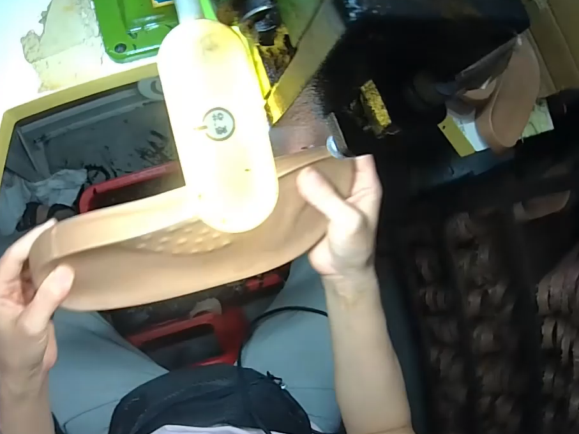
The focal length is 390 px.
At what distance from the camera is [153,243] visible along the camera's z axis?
268 millimetres

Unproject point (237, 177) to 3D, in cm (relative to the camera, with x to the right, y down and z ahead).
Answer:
(-1.9, -1.5, 14.3)

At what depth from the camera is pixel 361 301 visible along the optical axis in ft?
1.15

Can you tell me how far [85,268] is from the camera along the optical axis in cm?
26.9

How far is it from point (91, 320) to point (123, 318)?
37.5 cm

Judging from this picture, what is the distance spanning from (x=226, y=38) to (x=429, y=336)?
1181 millimetres

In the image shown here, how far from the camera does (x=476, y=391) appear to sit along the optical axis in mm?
955

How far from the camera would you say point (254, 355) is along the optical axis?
1.908 ft

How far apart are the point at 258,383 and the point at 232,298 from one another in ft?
1.73

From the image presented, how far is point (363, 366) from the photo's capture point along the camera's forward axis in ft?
1.22

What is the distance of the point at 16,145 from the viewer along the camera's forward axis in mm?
784

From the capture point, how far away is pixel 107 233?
0.841ft

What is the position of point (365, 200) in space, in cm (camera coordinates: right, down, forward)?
(6.5, -1.4, 33.2)

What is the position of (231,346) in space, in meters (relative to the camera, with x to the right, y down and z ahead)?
(-0.101, 0.237, 0.688)

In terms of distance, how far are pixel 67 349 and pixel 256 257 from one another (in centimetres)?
36.6

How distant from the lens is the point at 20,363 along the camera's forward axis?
0.24 m

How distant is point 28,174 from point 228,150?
0.96 metres
